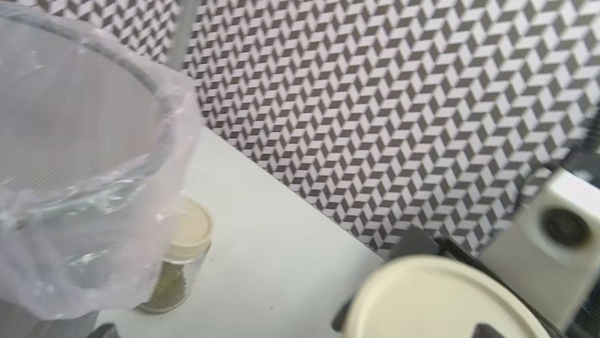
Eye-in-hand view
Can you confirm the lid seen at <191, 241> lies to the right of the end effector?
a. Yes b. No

b

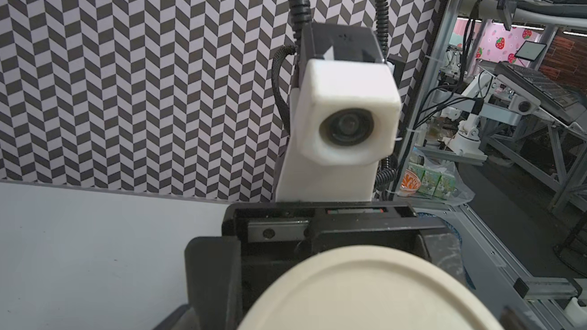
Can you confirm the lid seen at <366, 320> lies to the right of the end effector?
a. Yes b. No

a

